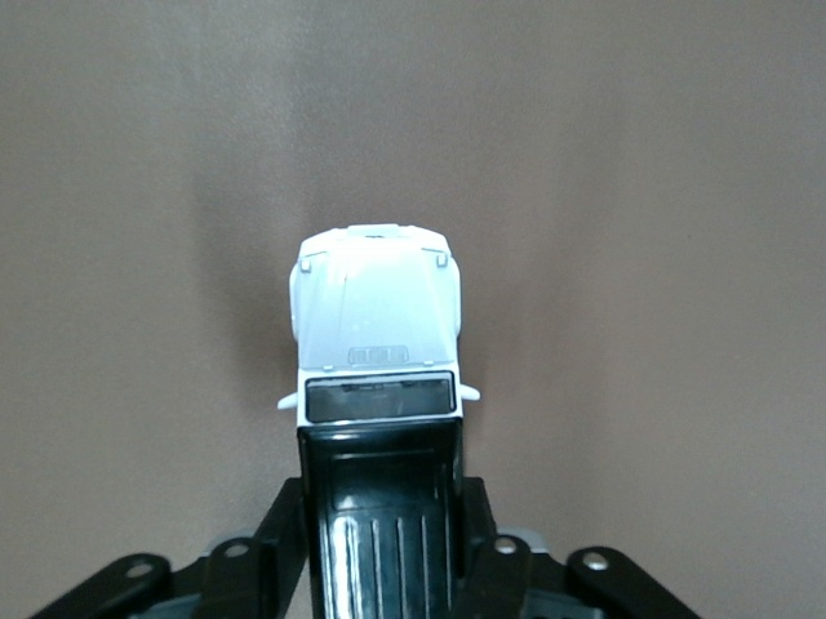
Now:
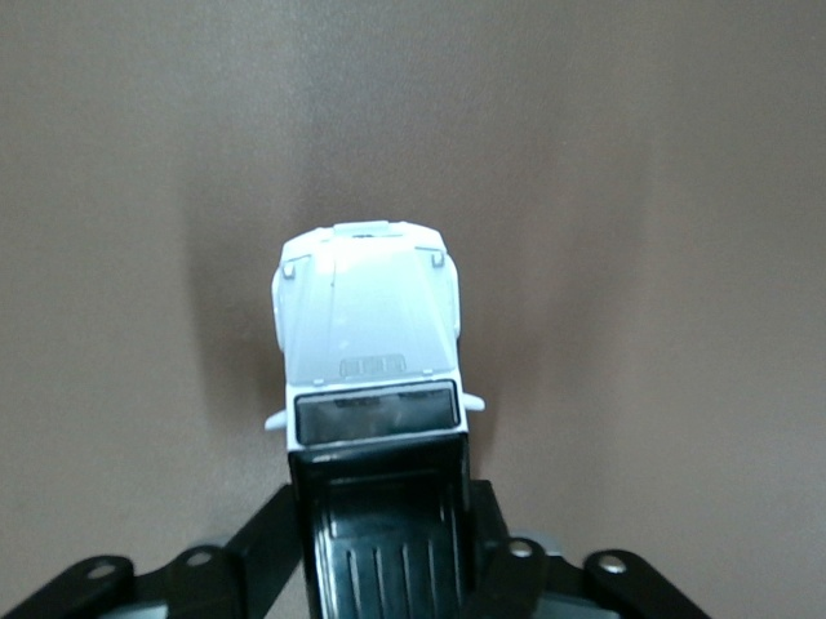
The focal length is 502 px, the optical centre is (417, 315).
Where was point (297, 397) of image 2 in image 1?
moved
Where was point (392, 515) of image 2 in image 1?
moved
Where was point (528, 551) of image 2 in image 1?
on the gripper
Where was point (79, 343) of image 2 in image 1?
out of view
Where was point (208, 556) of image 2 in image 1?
on the gripper
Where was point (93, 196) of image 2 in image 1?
out of view
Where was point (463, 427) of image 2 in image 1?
moved
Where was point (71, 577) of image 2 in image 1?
on the gripper
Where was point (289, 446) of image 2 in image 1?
moved
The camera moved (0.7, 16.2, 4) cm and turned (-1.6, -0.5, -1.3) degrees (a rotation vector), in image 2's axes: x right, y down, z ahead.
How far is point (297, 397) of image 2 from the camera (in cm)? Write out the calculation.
Same point in image 1: it moved, so can't triangulate
Depth ≈ 13.2 cm
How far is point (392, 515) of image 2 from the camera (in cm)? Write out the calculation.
Same point in image 1: it moved, so can't triangulate
Depth ≈ 13.2 cm
